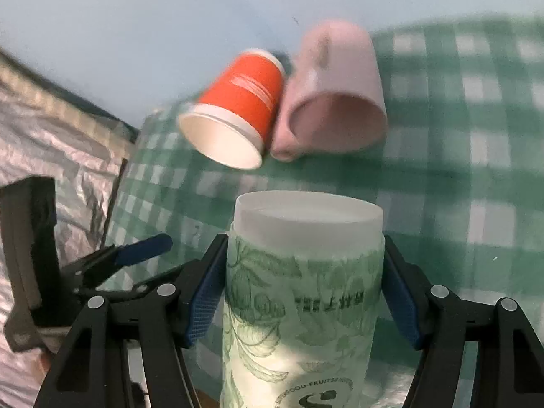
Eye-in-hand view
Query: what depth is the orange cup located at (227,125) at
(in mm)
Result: Estimated at 200 mm.
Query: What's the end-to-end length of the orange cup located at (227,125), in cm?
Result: Approximately 12.4 cm.
